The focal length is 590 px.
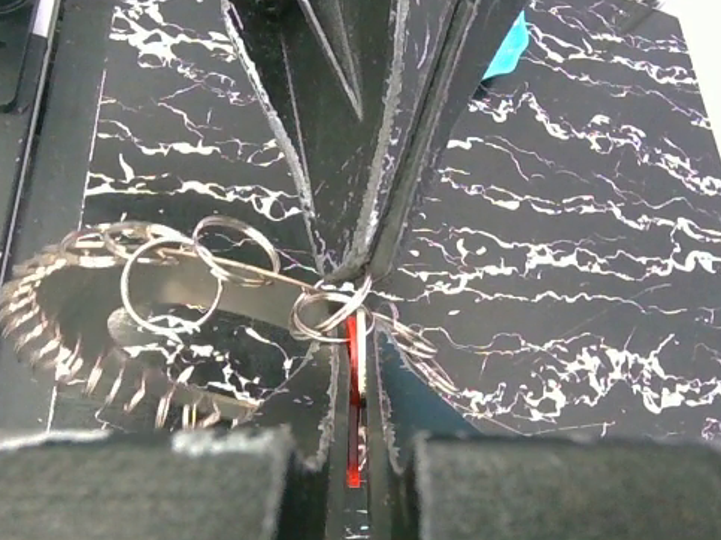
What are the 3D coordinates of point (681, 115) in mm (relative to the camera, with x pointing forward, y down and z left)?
(714, -192, -399)

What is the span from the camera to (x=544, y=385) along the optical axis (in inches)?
19.65

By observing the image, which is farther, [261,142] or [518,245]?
[518,245]

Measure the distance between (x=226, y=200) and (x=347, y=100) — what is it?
0.334 m

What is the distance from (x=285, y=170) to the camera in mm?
473

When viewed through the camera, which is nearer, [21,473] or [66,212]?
[21,473]

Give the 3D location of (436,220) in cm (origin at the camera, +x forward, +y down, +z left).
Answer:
(51.5, -4.4, -6.7)

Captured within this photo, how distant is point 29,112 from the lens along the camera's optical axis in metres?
0.410

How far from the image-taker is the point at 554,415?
0.492m

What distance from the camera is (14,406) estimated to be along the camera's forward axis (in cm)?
35.2

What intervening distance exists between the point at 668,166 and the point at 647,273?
6.24 inches

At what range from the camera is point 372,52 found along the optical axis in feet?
0.398

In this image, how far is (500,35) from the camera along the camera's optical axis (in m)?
0.128

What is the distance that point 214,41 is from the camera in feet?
1.605

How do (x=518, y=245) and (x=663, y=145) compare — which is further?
(x=663, y=145)

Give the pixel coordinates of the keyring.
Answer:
(324, 314)

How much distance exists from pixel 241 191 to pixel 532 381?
0.941 ft

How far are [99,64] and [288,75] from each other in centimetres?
37.2
